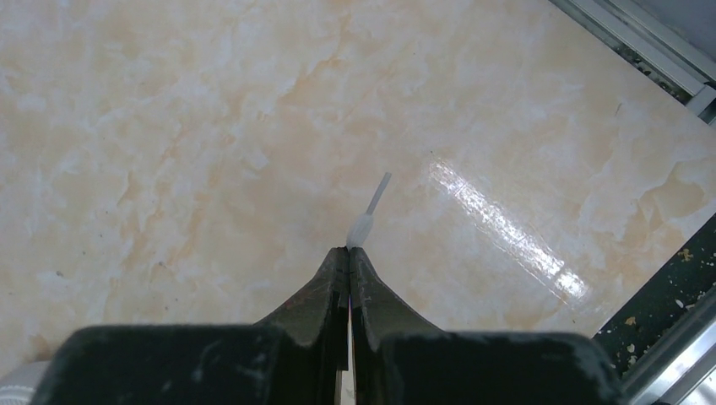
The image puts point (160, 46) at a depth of 10.6 inches.
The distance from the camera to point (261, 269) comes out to 10.1 inches.
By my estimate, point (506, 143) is 9.4 inches from the camera.
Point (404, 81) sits 9.8 inches from the camera.
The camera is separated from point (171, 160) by 10.5 inches.
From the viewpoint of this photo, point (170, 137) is 10.5 inches away.
